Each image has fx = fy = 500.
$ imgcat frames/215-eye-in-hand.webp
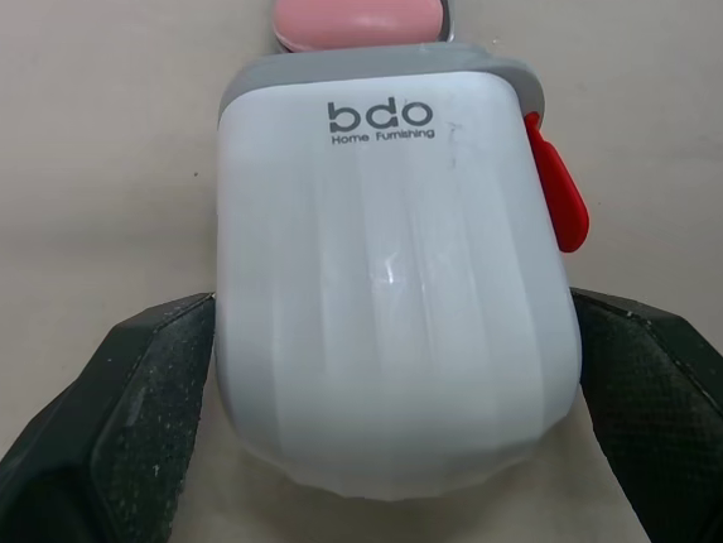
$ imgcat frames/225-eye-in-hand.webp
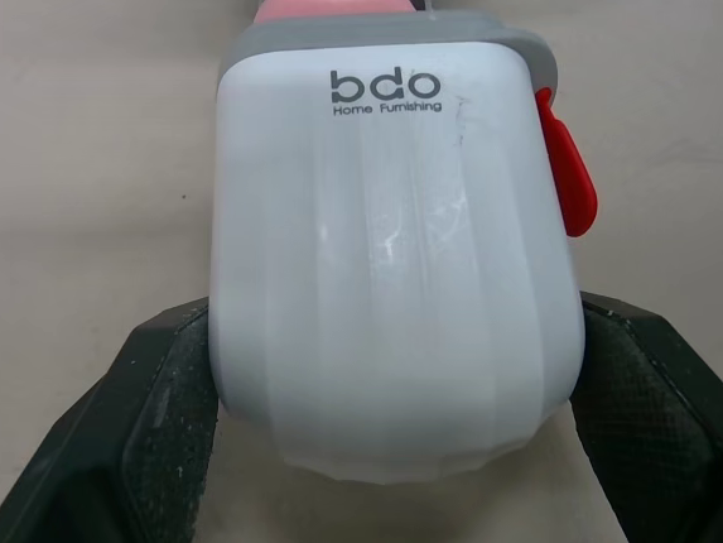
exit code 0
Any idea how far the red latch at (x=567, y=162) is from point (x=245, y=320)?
Approximately 7 centimetres
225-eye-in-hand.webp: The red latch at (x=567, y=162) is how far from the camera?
Approximately 10 centimetres
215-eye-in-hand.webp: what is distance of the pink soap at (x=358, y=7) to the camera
Approximately 13 centimetres
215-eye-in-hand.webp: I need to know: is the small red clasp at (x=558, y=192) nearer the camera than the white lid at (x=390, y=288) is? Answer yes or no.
No
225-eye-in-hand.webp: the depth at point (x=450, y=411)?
Approximately 7 centimetres
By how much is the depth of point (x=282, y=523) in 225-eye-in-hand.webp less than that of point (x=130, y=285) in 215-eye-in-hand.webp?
3 centimetres
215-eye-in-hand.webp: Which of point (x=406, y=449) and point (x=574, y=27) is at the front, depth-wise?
Point (x=406, y=449)
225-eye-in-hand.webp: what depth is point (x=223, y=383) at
Approximately 7 centimetres
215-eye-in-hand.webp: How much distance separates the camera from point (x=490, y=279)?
Approximately 8 centimetres
